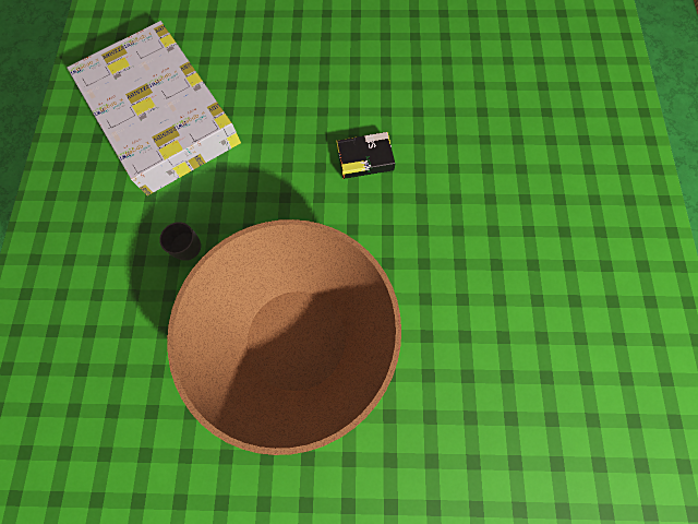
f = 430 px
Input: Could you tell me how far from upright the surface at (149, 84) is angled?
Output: roughly 90 degrees
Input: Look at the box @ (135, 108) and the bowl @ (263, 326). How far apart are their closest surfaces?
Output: roughly 5.6 in
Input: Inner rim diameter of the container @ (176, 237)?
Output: roughly 1.2 in
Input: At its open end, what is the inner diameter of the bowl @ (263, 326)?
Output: roughly 7.2 in
